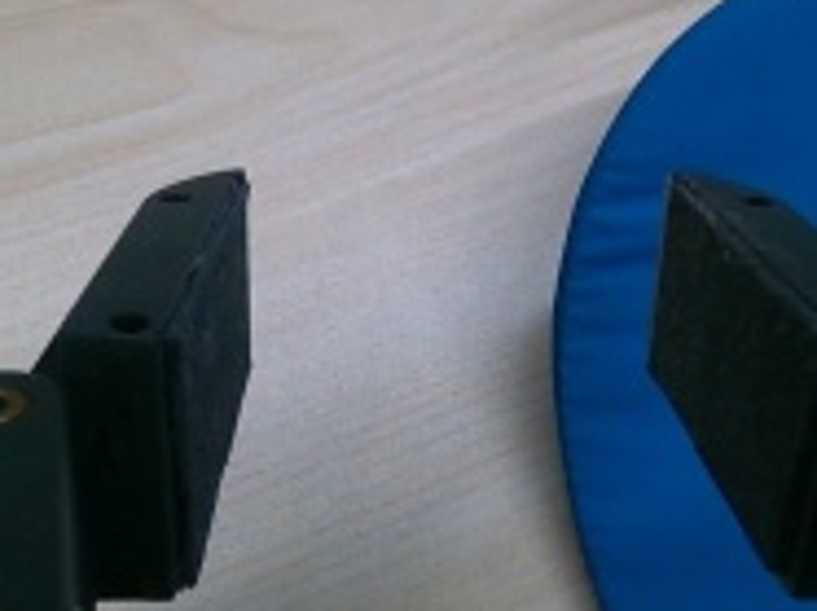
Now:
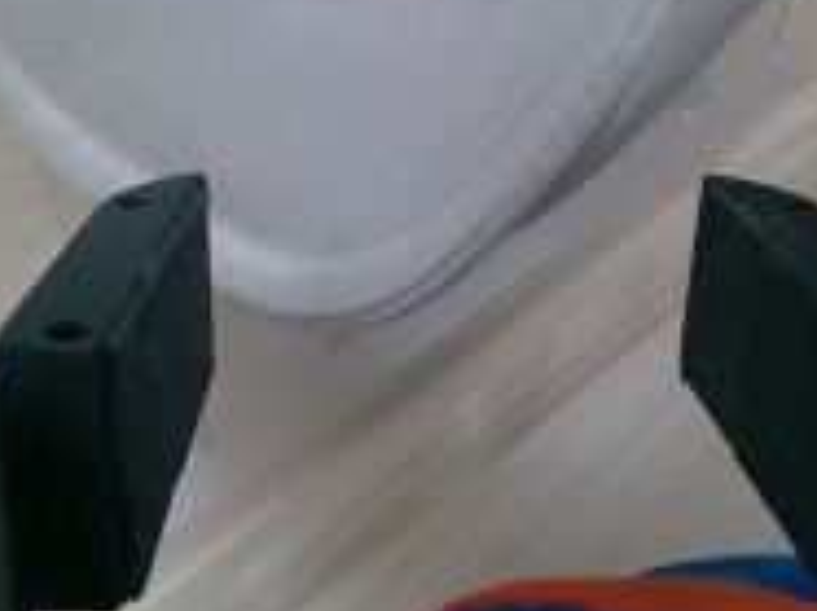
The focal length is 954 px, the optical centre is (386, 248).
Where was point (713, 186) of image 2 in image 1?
on the gripper
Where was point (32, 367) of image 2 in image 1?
on the gripper
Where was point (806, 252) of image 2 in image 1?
on the gripper
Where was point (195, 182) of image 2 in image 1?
on the gripper
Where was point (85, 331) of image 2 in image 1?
on the gripper
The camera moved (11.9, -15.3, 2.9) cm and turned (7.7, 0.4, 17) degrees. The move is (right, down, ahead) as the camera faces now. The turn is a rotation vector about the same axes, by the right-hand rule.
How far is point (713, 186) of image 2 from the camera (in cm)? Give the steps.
Match in image 1: it moves with the camera, so can't triangulate
Depth ≈ 10.6 cm
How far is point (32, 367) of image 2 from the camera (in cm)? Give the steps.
Match in image 1: it moves with the camera, so can't triangulate
Depth ≈ 7.5 cm
